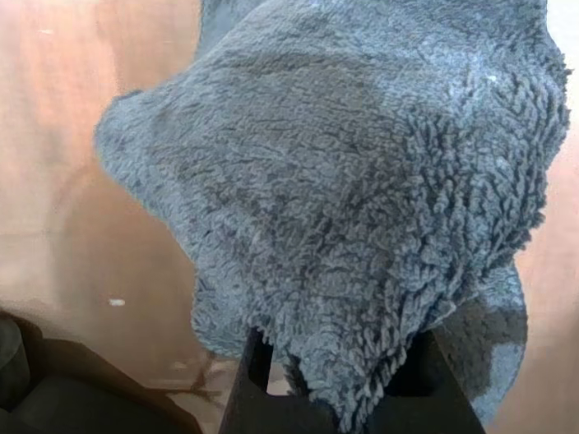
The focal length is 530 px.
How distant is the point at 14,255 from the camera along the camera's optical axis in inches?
19.91

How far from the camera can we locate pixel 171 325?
533 mm

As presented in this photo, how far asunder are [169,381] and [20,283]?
0.593 ft

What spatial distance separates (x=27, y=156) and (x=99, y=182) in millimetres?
65

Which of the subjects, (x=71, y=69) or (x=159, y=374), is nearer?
(x=71, y=69)

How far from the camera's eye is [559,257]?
50.1 centimetres

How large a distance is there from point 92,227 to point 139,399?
0.204 m

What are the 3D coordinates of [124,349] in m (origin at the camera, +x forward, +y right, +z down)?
(0.544, -0.171, 0.139)

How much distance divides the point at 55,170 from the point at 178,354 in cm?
21.9

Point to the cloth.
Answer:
[349,182]

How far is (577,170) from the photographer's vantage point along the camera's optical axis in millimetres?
466

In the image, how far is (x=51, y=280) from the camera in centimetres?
51.5

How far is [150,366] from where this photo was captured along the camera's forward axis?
551 mm

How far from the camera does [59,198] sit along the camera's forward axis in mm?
483

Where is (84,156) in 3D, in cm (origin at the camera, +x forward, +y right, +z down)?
(46.8, -18.0, -5.2)

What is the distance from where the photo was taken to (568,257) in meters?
0.501
